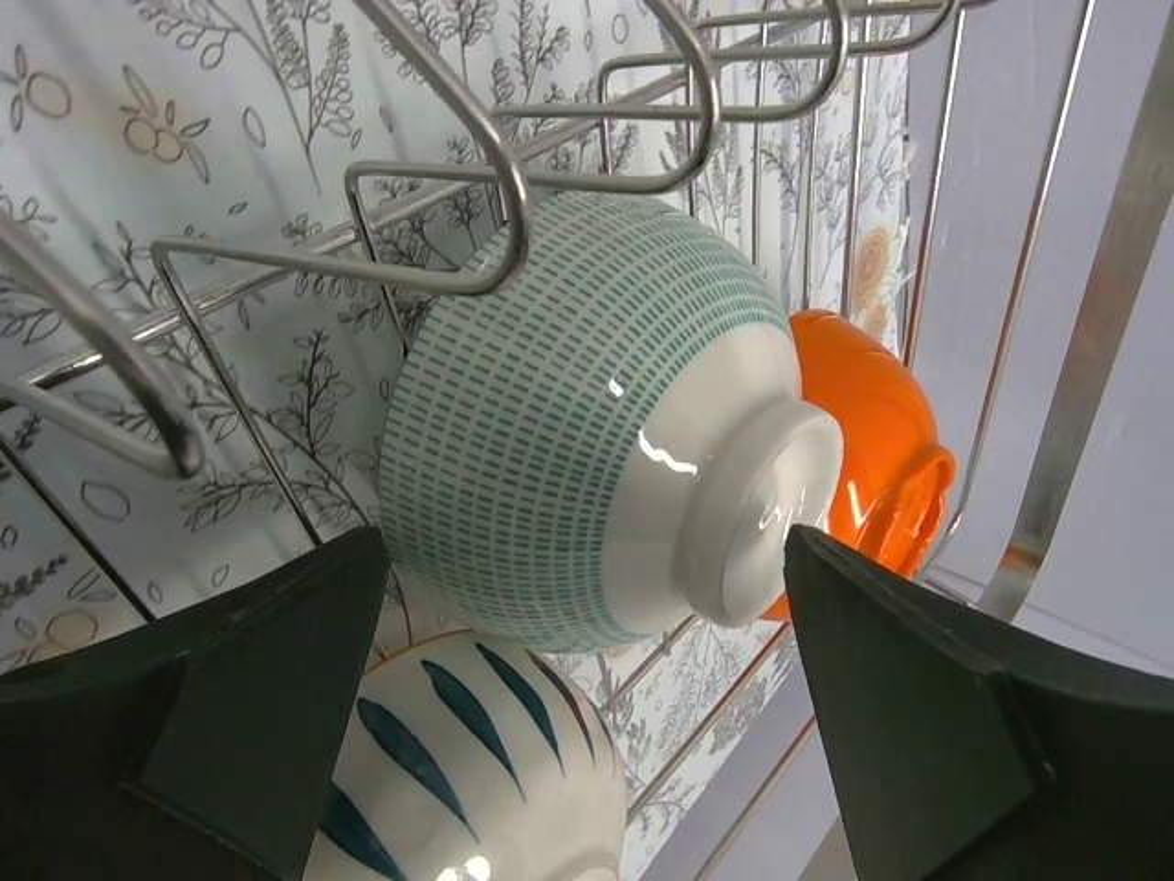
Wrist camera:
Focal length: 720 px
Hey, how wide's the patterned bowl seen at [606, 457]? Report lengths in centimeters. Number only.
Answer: 8.2
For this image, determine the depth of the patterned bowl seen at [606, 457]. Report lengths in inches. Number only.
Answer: 5.0
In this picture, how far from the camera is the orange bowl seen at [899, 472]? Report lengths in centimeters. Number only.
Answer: 22.0
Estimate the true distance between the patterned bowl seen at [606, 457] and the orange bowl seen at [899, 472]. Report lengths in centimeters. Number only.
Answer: 13.2
